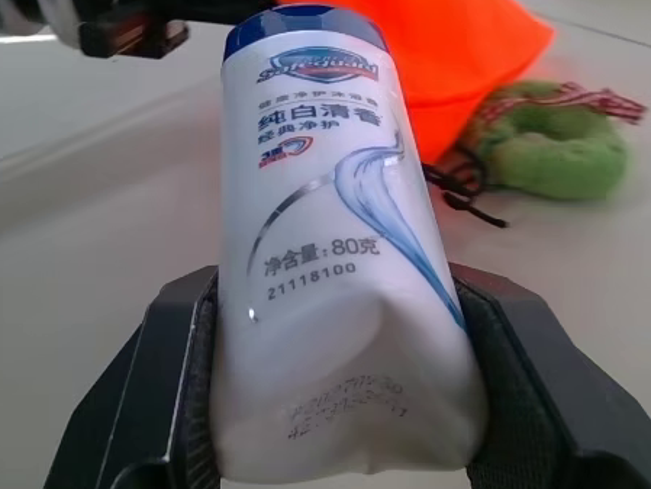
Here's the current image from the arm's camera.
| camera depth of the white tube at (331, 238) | 75 millimetres. |
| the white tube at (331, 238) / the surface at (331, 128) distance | 24 millimetres. |
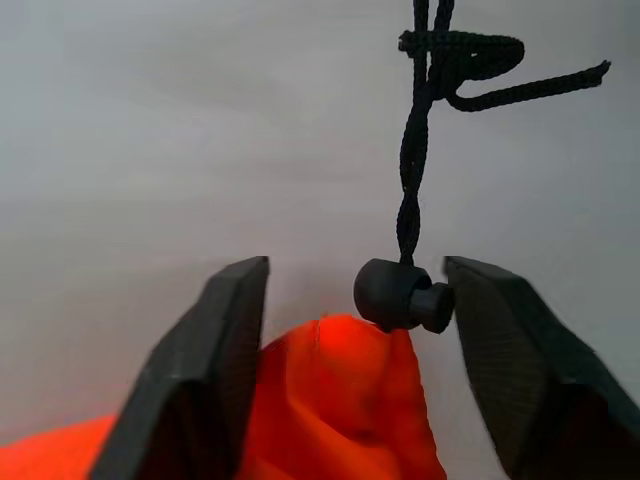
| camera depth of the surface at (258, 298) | 95 millimetres. |
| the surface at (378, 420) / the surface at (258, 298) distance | 41 millimetres. |
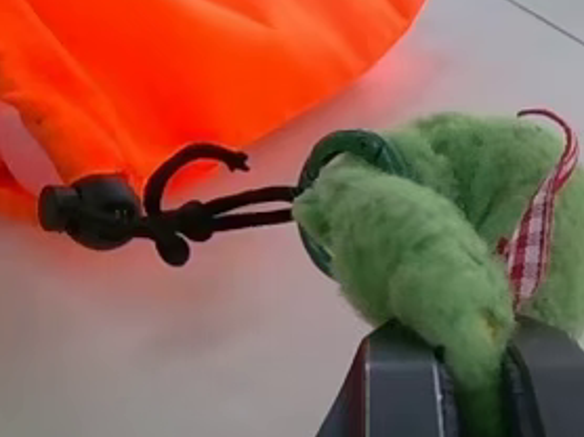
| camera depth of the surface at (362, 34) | 295 millimetres. |
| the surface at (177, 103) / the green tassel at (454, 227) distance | 163 millimetres. |
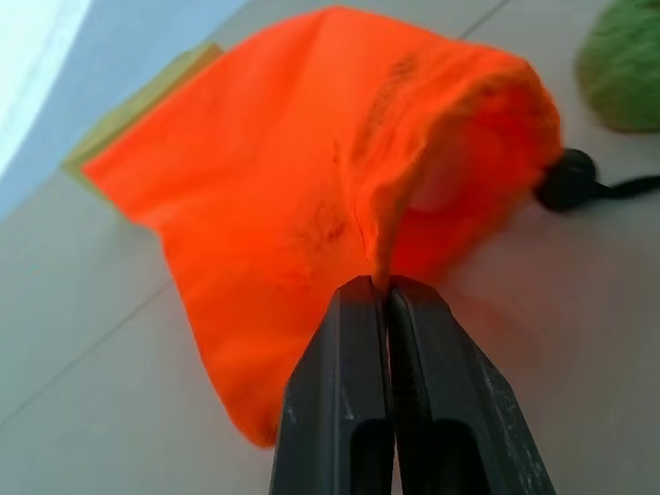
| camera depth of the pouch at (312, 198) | 154 millimetres. |
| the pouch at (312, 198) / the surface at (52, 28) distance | 653 millimetres. |
